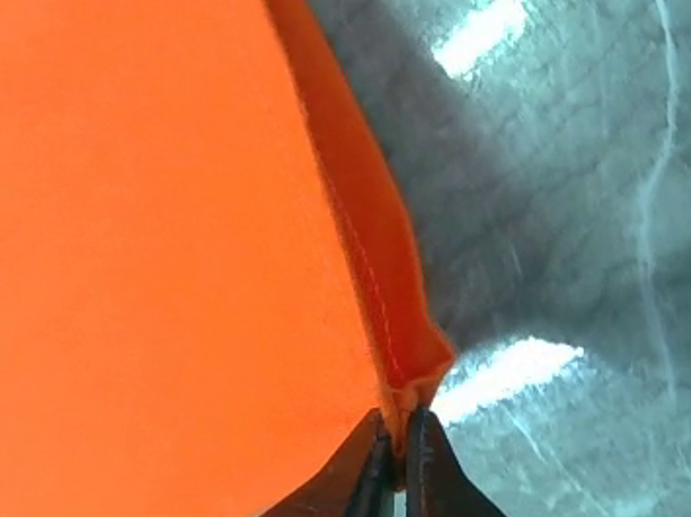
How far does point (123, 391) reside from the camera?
0.724 feet

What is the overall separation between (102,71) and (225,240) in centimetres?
4.7

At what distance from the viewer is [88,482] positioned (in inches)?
9.57

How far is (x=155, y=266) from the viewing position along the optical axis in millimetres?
199

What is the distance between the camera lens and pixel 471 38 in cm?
14.7

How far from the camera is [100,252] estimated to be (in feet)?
0.676

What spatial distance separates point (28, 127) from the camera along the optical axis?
0.665 feet

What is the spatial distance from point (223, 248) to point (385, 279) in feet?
0.137

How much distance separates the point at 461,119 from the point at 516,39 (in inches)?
0.73

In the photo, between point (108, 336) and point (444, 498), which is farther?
point (108, 336)

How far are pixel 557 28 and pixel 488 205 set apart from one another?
0.119 ft

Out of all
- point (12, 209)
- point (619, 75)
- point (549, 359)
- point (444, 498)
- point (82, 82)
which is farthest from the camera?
point (12, 209)

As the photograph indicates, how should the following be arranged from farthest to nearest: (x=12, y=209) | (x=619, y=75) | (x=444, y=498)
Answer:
(x=12, y=209)
(x=619, y=75)
(x=444, y=498)

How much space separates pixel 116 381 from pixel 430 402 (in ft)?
0.316

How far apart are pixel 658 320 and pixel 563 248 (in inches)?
0.93

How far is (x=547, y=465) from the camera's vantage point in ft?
0.556

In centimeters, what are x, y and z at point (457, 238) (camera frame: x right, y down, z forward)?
(2.4, -0.4, 16.2)

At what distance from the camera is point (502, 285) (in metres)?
0.160

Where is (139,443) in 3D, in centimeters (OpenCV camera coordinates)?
(-5.9, 5.4, 22.6)

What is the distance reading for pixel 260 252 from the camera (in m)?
0.183

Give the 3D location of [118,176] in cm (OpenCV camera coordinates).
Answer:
(-5.4, -1.9, 19.4)

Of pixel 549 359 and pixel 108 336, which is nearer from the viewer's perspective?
pixel 549 359

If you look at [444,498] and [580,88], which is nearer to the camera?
[444,498]
